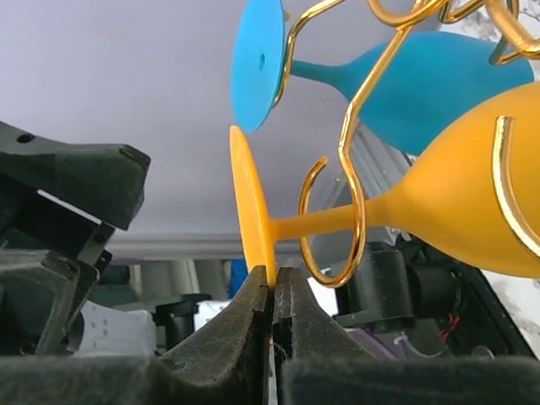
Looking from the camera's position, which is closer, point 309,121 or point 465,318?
point 465,318

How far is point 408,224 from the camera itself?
166 millimetres

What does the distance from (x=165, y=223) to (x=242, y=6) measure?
36.2cm

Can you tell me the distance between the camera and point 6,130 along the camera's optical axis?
0.237m

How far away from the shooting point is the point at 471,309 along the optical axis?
0.470 metres

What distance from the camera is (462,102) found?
25.7cm

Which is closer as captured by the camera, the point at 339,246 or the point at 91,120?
the point at 91,120

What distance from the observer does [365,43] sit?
22.78 inches

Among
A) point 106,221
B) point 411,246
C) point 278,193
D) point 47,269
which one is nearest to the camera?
point 47,269

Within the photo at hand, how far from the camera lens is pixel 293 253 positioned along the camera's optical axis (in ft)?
2.756

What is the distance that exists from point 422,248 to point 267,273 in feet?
1.493

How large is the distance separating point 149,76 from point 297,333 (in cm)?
51.1

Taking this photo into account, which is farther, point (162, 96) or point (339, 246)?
point (339, 246)

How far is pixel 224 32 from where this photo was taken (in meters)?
0.527

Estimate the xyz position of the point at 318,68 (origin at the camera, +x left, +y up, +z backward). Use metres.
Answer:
(-0.028, 0.075, -0.260)

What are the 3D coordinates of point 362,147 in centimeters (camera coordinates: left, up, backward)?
(-13.8, 8.2, -68.2)

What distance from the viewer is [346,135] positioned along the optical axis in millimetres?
161

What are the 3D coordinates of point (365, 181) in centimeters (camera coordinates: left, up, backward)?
(-14.2, 3.1, -67.2)

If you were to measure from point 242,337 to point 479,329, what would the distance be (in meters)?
0.448

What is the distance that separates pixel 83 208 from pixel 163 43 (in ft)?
1.094

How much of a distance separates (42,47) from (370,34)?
37.4cm

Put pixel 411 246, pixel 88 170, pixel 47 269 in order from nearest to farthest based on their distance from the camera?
1. pixel 47 269
2. pixel 88 170
3. pixel 411 246

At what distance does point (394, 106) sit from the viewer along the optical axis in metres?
0.269
